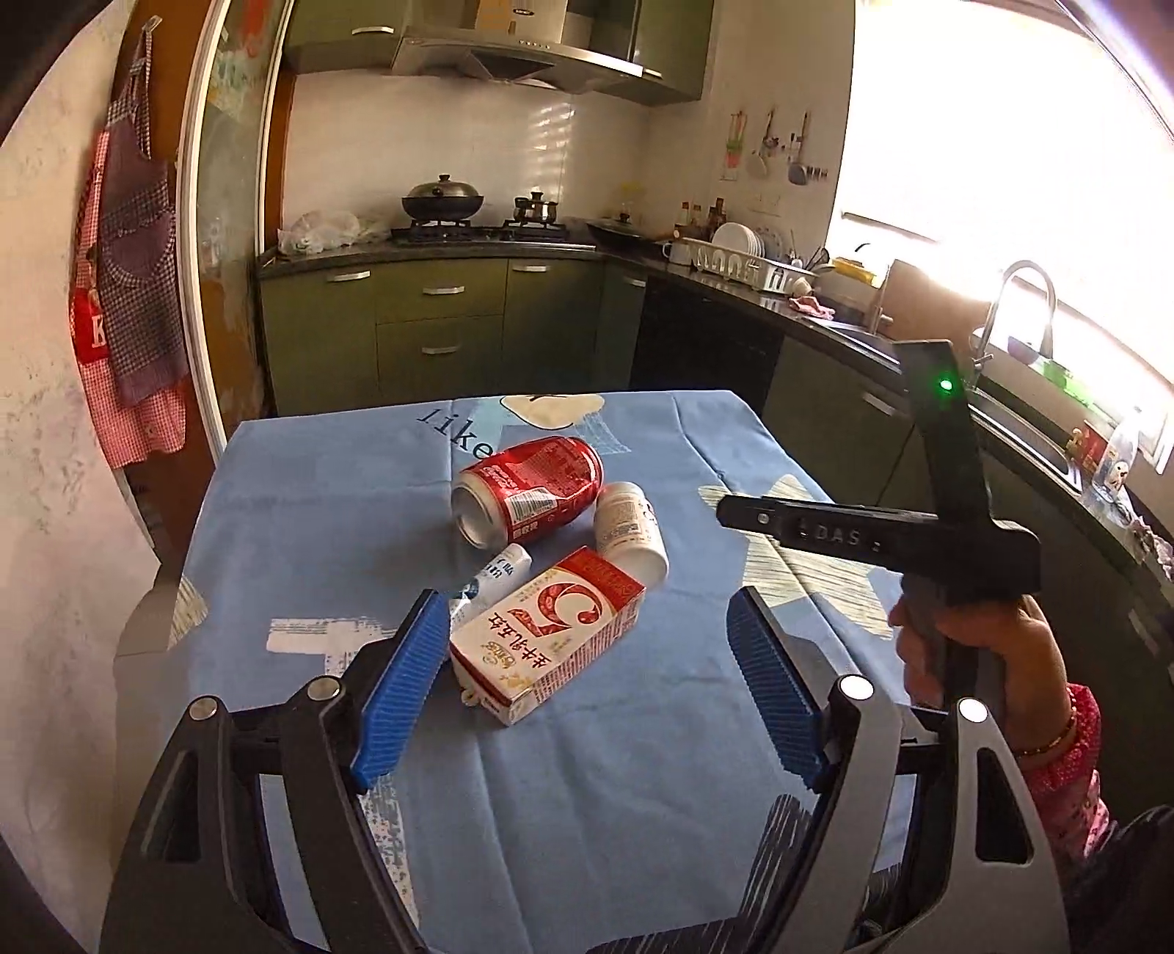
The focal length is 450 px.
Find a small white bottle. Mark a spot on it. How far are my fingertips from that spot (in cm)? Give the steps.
Where the fingertips would meet: pixel (581, 601), depth ~ 13.1 cm
Small white bottle: pixel (629, 541), depth ~ 29.5 cm
Forward = object depth - fingertip depth = 29.5 - 13.1 = 16.4 cm
Right of the fingertips ~ 3.2 cm
Down from the fingertips ~ 0.3 cm
Straight-line distance = sqrt(forward**2 + right**2 + down**2) = sqrt(16.4**2 + 3.2**2 + 0.3**2) = 16.7 cm
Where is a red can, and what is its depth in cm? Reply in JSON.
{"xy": [532, 488], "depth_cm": 31.7}
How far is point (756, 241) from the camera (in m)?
1.413
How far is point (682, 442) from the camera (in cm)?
51.5
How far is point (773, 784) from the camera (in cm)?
19.9
